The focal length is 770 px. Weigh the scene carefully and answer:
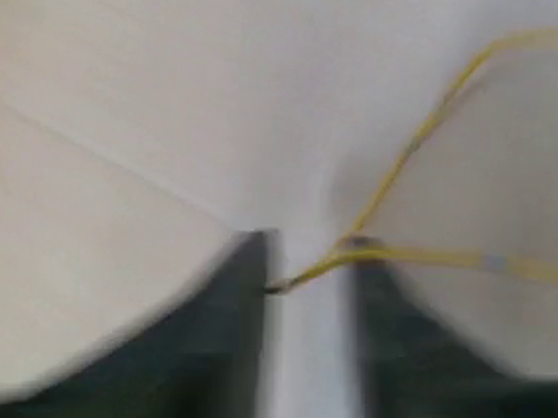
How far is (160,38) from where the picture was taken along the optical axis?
0.186 meters

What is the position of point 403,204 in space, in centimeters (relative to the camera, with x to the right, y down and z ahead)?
(2.7, -0.1, 16.8)

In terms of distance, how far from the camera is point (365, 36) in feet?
0.543

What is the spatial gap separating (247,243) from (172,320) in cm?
3.5

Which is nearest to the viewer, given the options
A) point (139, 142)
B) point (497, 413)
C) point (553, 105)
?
point (497, 413)

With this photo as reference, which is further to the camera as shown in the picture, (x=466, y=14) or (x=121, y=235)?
(x=121, y=235)

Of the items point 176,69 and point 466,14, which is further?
point 176,69

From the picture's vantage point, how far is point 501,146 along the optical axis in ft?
0.517

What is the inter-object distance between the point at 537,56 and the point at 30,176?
0.133 metres

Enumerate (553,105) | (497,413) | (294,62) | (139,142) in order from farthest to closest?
(139,142), (294,62), (553,105), (497,413)

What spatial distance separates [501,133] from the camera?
0.515 ft

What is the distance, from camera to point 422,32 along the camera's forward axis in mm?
160

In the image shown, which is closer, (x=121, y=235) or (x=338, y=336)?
(x=338, y=336)

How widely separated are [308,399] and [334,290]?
0.092 feet

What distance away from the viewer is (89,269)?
0.206 m

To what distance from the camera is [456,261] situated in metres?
0.165

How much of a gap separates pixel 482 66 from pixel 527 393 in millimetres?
132

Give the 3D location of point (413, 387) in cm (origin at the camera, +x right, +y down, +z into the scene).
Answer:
(1.3, 1.7, 7.6)

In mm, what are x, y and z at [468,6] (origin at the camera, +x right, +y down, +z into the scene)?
(39, -42, 155)

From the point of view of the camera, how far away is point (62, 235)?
208 millimetres

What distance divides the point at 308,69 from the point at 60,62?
2.69 inches

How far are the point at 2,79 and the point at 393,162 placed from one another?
0.357 ft

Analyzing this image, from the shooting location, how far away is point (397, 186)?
16.8cm
